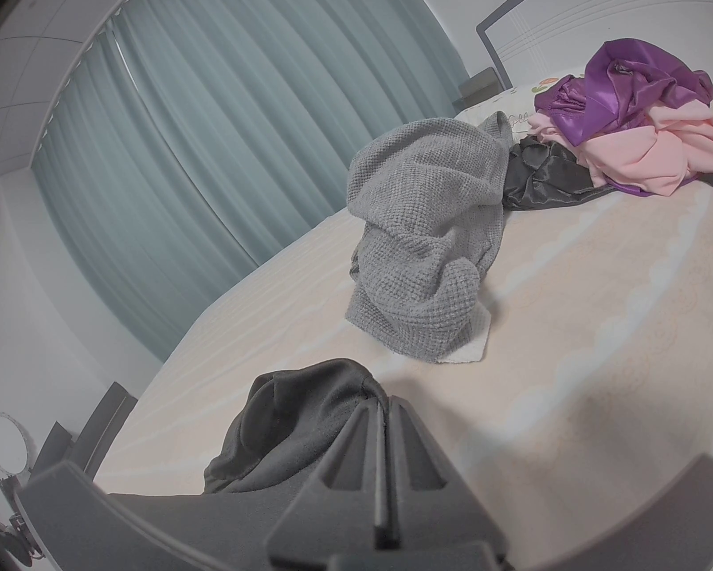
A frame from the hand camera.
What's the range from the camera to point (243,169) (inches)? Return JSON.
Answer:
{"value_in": 45.8}
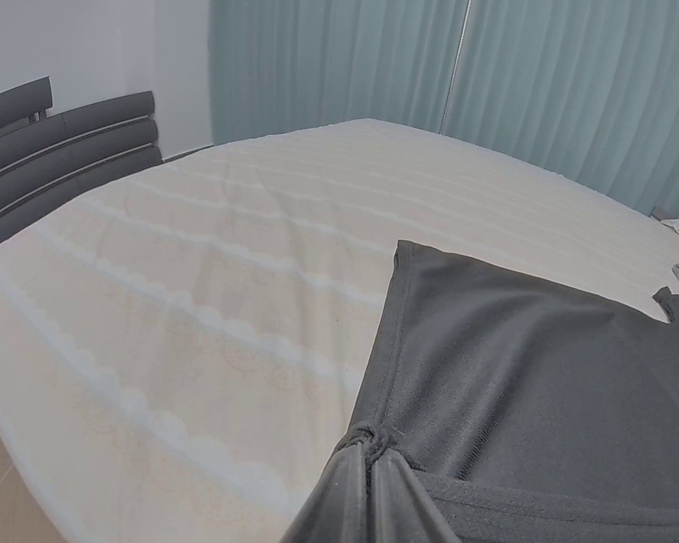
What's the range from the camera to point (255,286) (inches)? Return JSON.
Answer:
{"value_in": 8.8}
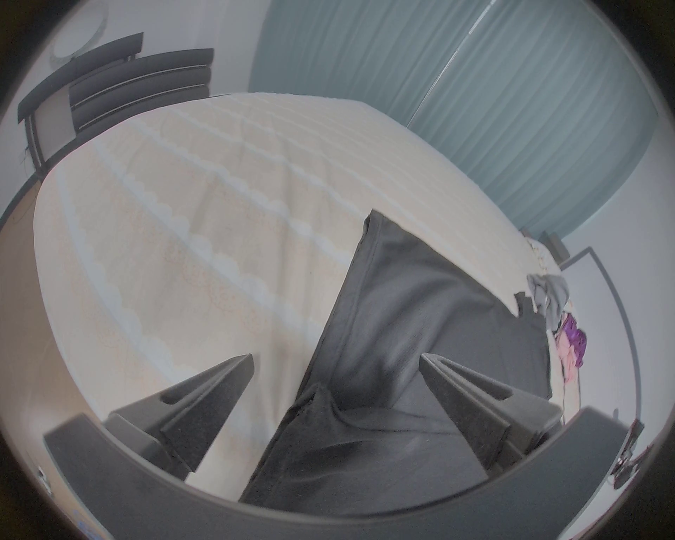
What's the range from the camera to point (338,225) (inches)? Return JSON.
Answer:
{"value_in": 7.5}
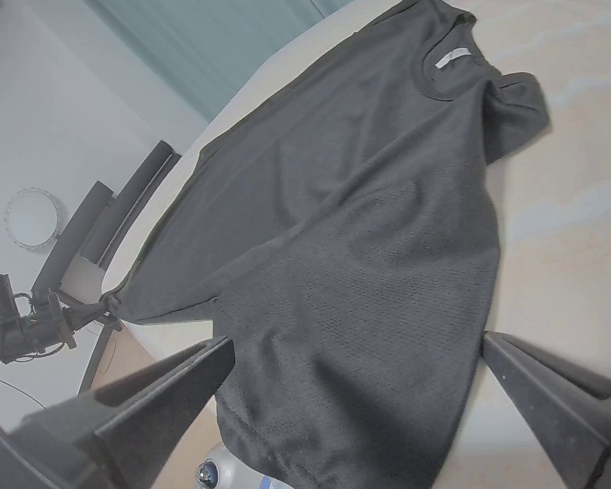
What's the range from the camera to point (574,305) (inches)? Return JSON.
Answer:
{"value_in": 2.5}
